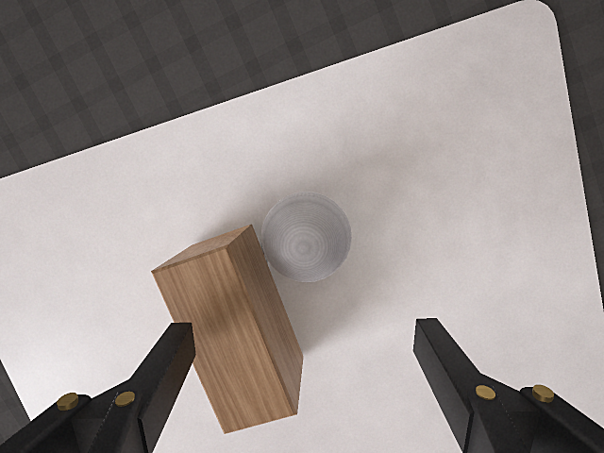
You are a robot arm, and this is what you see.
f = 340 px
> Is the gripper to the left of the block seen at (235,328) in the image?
no
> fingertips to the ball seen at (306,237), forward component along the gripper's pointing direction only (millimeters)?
14mm
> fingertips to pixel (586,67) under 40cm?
yes
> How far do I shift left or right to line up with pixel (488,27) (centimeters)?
right 8.1cm
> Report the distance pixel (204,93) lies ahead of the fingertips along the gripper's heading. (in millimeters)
65mm
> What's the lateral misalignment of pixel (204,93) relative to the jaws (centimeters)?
left 4.7cm
